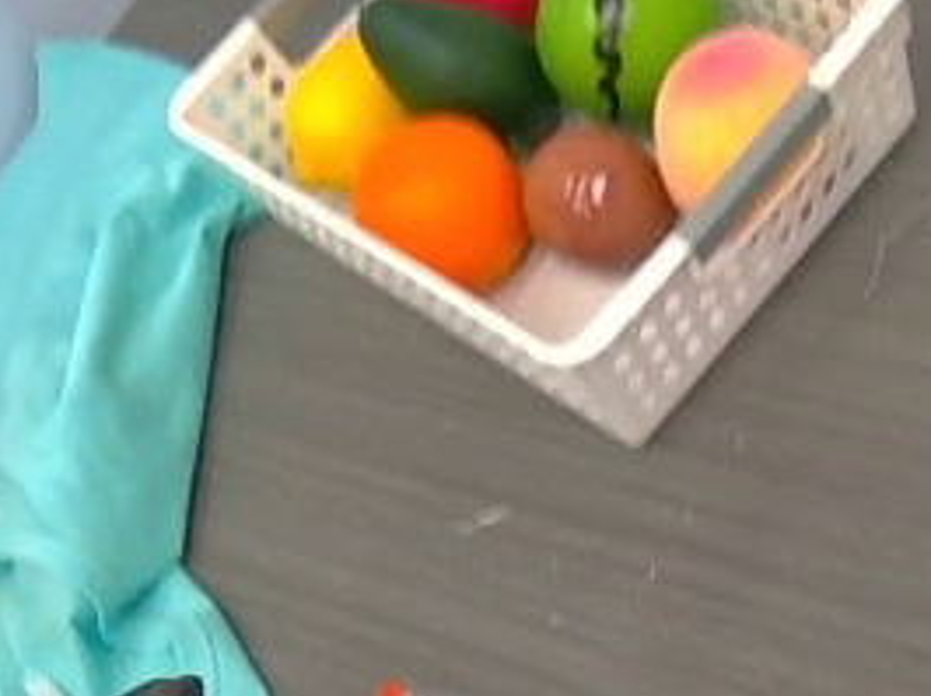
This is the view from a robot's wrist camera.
1. Say the depth of the dark green plastic fruit located at (449, 57). Use cm. Tell me briefly.
It's 60.7cm away.
2. What depth would a depth sensor at the camera report for the white basket? Use cm. Tell me briefly.
About 49.9cm.
3. Looking at the picture, what's the actual width of the dark green plastic fruit located at (449, 57)? Use cm. Tell me briefly.
I'd say 4.7cm.
4. What's the physical length of the dark green plastic fruit located at (449, 57)? Use cm. Tell me briefly.
8.8cm end to end.
